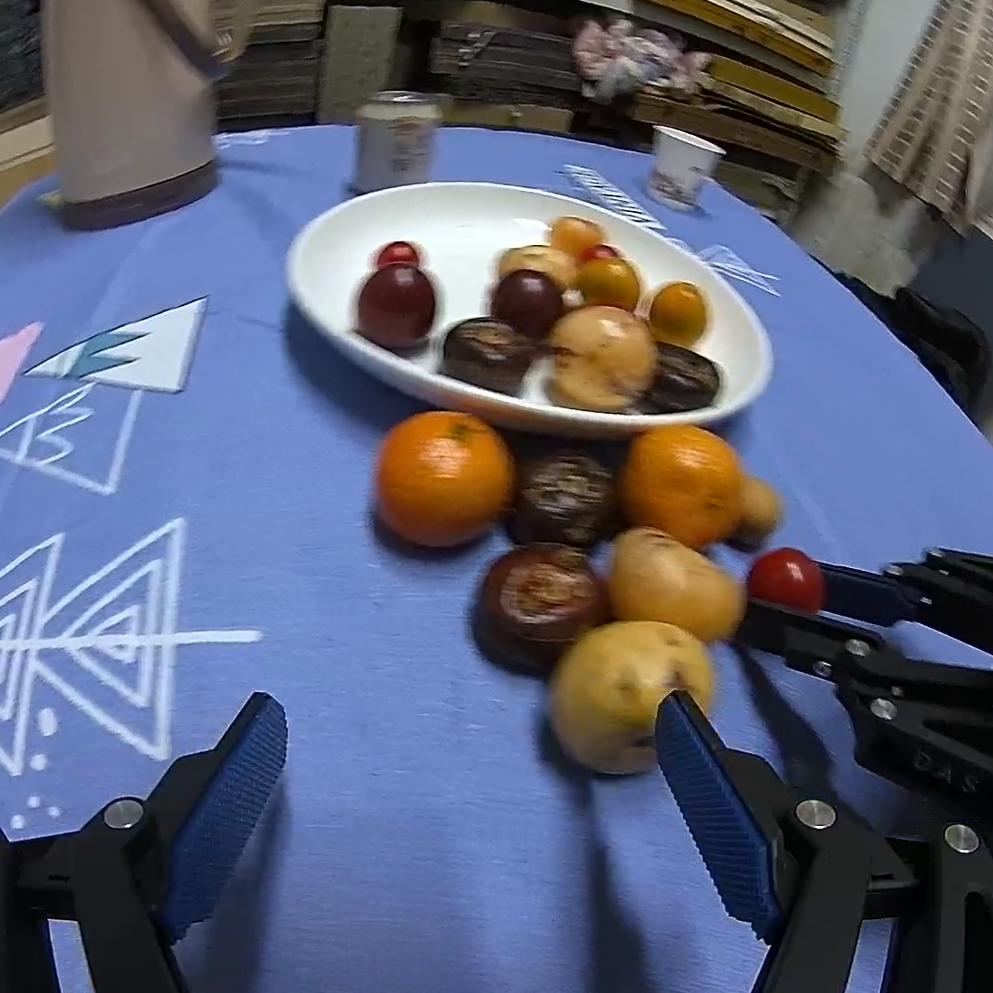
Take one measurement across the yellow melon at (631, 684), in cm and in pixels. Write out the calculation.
Physical span ≈ 4.4 cm
Opposite edges: (568, 756), (681, 629)
Span in pixels = √((681 - 568)² + (756 - 629)²) = 170 px
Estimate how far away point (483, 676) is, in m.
0.170
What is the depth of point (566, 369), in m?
0.223
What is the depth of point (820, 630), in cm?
15.4
